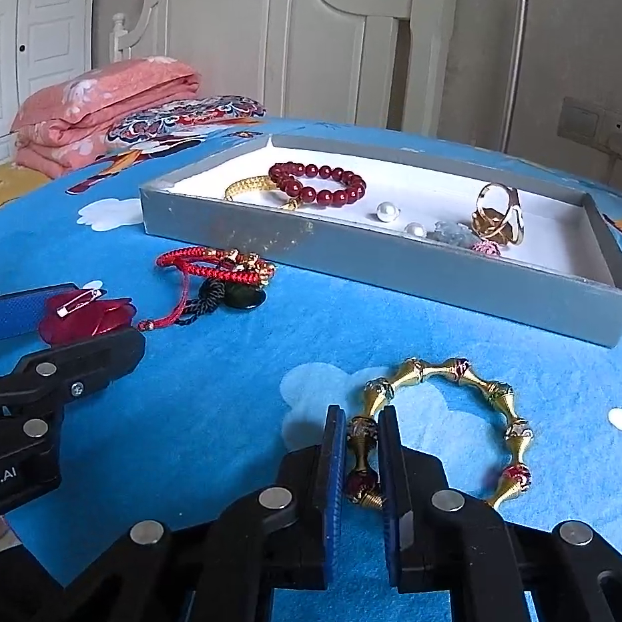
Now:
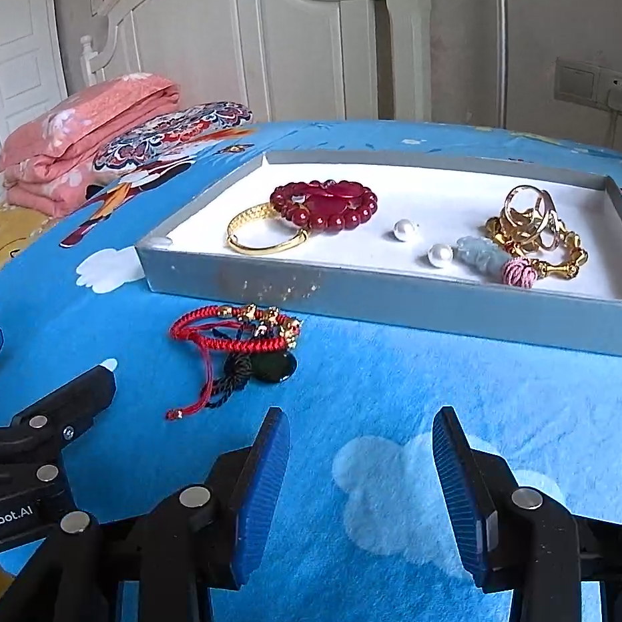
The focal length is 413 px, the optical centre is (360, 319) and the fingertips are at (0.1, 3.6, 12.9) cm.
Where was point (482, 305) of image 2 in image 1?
[443, 268]
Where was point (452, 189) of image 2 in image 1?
[439, 188]
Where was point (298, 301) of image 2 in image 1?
[278, 253]
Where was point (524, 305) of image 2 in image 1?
[481, 272]
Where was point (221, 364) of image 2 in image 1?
[197, 290]
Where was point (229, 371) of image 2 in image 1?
[203, 293]
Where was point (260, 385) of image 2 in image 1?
[229, 311]
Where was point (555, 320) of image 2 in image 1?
[511, 292]
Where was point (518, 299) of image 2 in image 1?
[476, 265]
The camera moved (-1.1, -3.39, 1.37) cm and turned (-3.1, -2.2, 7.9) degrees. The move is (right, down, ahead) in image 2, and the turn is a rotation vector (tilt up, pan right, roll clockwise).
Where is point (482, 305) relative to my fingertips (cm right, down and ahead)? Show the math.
Match in image 1: (443, 268)
Lens distortion: small
With the camera's turn undone = (443, 268) rotated by (3.1, 2.2, -7.9) degrees = (451, 232)
Parallax in y = 232 - 305 = -73 px
Pixels from centre = 232 - 319 = -87 px
Depth = (focal length × move down - pixels from centre × move ahead) / parallax = (413 × (-3.39) - (-87) × 1.37) / (-73) = (-1400.07 - (-119.19)) / (-73) = -1280.88 / (-73) = 17.5 cm
Right of the camera = (x - centre x) × depth / focal length = (482 - 360) × 17.5 / 413 = 5.2 cm
Down from the camera = (y - centre y) × depth / focal length = (305 - 319) × 17.5 / 413 = -0.6 cm
Offset = (right, down, depth) - fingertips = (5.2, -0.6, 17.5) - (0.1, 3.6, 12.9) = (5.1, -4.2, 4.6) cm
Between the fingers? no
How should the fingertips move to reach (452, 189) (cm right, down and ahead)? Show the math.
Match in image 1: (439, 188)
Lens distortion: small
With the camera's turn undone = (439, 188) rotated by (3.1, 2.2, -7.9) degrees = (436, 151)
Parallax in y = 151 - 189 = -38 px
Pixels from centre = 151 - 319 = -168 px
Depth = (focal length × move down - pixels from centre × move ahead) / parallax = (413 × (-3.39) - (-168) × 1.37) / (-38) = (-1400.07 - (-230.16)) / (-38) = -1169.91 / (-38) = 30.8 cm
Right of the camera ≈ 7.2 cm
Down from the camera ≈ -10.2 cm
Offset = (right, down, depth) - fingertips = (7.2, -10.2, 30.8) - (0.1, 3.6, 12.9) = (7.1, -13.8, 17.9) cm
Between the fingers? no
